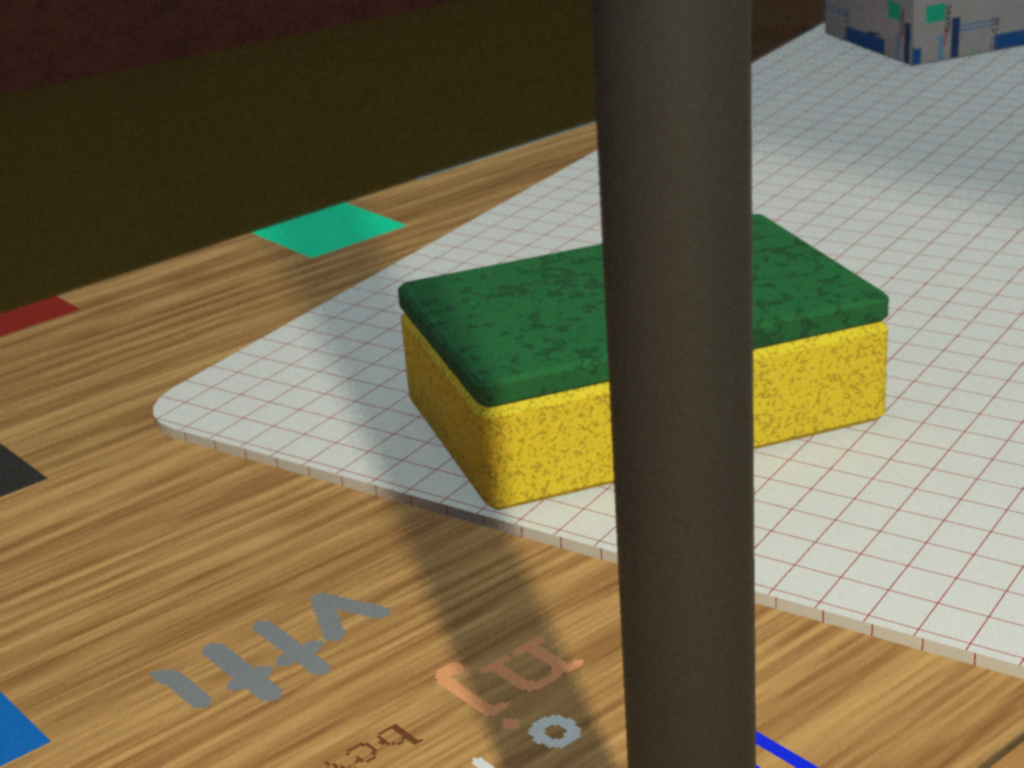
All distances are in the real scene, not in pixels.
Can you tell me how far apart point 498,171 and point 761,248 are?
18.5cm

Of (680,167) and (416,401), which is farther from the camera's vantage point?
(416,401)

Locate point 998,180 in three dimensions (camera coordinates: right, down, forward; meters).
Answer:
(0.148, -0.062, 0.502)

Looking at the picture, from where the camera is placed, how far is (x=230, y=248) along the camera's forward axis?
503 mm

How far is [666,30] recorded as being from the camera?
0.476 feet

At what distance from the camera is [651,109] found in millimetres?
148

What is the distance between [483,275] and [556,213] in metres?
0.129

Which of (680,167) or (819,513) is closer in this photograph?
(680,167)

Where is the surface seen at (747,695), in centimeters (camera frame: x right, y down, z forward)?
(2.6, 3.4, 17.9)

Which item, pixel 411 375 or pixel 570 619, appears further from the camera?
pixel 411 375

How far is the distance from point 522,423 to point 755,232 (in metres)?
0.092

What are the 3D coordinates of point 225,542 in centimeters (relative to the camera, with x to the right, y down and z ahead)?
(-6.0, 3.3, 34.3)

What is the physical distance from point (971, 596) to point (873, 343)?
72 mm

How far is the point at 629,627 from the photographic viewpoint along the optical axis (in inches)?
6.96

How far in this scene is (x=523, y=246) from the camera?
479 mm

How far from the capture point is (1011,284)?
0.430 m

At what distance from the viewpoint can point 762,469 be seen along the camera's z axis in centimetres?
35.0

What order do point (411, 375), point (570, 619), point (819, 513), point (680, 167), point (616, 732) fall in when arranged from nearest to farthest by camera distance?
point (680, 167) < point (616, 732) < point (570, 619) < point (819, 513) < point (411, 375)

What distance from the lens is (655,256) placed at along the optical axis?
15.5 centimetres

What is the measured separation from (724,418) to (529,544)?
0.572 feet

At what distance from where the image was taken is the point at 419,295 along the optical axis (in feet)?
1.216

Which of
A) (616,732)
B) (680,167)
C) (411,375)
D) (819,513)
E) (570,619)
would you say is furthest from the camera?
(411,375)
